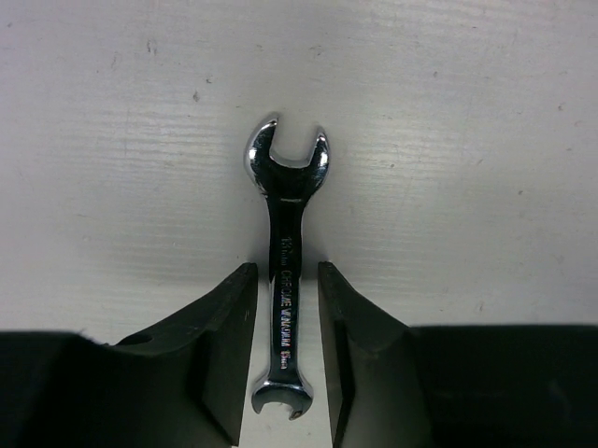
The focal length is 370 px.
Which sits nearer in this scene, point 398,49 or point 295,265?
point 398,49

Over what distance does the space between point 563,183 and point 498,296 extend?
0.176 feet

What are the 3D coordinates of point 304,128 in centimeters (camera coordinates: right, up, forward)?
(0.1, 3.3, 11.9)

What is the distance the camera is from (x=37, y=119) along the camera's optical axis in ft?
0.378

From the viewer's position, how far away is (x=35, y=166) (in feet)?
0.404

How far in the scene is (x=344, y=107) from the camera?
4.55 inches

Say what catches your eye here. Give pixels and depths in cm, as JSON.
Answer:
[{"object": "silver wrench", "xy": [285, 200], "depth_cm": 12.9}]

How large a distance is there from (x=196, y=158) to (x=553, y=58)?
116mm

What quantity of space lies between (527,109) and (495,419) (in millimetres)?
118

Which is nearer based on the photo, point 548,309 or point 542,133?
point 542,133

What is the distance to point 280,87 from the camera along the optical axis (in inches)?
4.42

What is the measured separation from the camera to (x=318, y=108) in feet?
0.379

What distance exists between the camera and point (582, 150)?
0.407 ft

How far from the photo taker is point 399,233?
0.140 m

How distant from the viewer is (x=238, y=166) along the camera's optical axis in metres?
0.125

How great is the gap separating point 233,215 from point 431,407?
0.112 meters

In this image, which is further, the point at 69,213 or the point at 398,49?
the point at 69,213

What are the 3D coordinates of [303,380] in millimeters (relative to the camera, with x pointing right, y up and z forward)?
(1, -73, 176)
